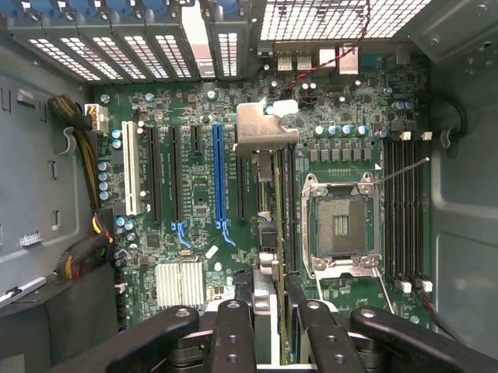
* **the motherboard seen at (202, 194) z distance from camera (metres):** 0.294
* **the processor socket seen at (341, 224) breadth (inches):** 3.1
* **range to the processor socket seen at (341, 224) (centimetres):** 29.8
